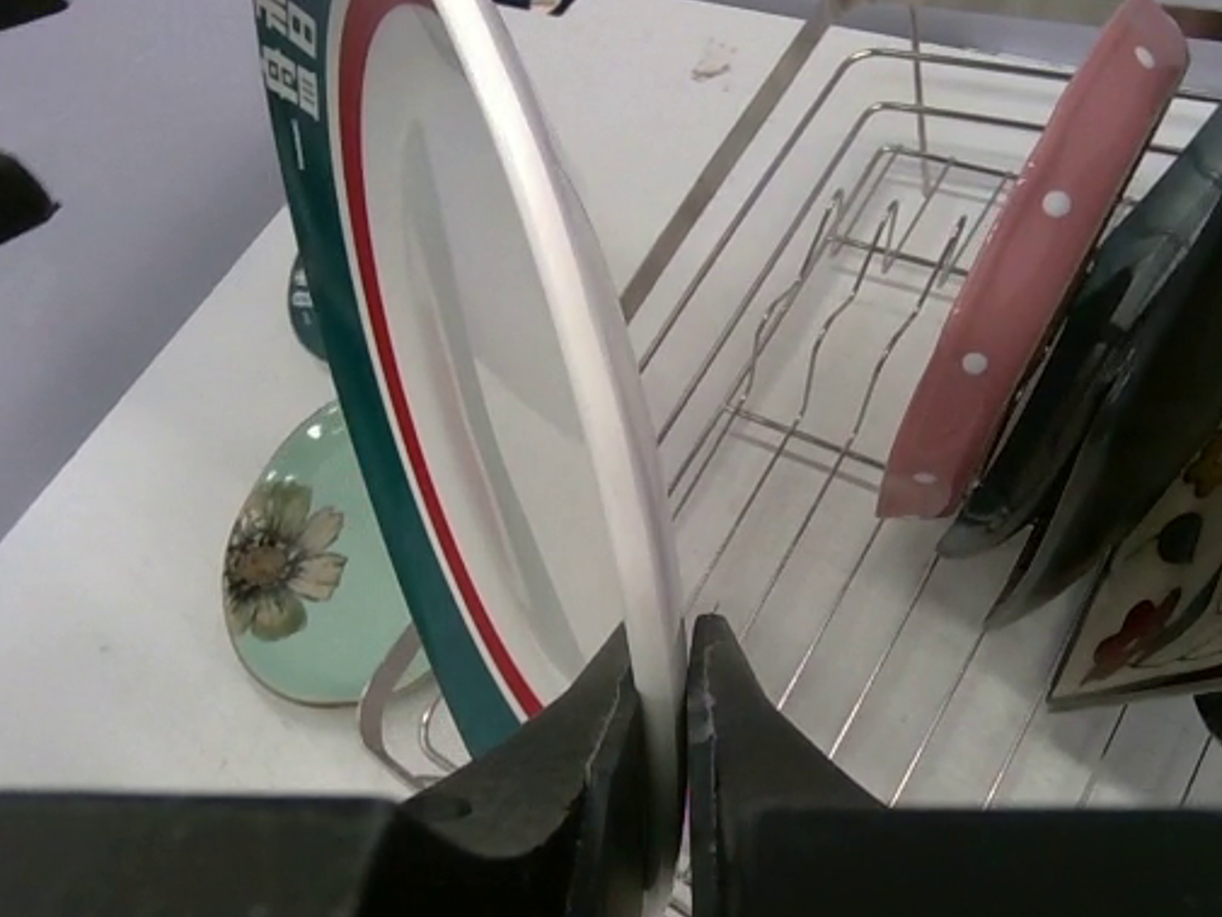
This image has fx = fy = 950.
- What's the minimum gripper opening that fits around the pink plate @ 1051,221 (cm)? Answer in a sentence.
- The estimated width of the pink plate @ 1051,221 is 2.7 centimetres.
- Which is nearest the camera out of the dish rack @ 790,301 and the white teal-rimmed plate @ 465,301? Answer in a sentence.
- Between the dish rack @ 790,301 and the white teal-rimmed plate @ 465,301, the one closer to the camera is the white teal-rimmed plate.
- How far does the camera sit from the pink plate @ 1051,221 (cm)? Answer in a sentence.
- In this image, the depth of the pink plate @ 1051,221 is roughly 25.6 centimetres.
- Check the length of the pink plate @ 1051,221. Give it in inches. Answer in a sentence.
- Along its longest axis, the pink plate @ 1051,221 measures 6.9 inches.
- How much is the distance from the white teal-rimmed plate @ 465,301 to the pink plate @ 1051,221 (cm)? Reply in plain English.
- Straight-line distance, the white teal-rimmed plate @ 465,301 to the pink plate @ 1051,221: 15.7 centimetres.
